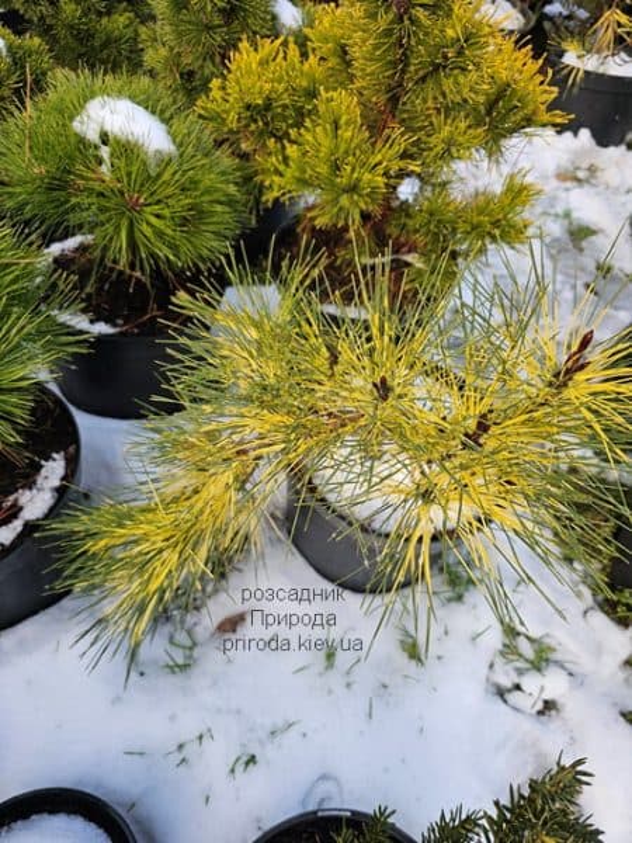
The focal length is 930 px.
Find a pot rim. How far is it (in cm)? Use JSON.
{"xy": [326, 815], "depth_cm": 99.1}
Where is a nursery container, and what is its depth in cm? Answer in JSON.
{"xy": [337, 541], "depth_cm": 118.3}
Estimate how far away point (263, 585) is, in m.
1.28
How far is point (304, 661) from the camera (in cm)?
121.6
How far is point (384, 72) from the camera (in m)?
1.07
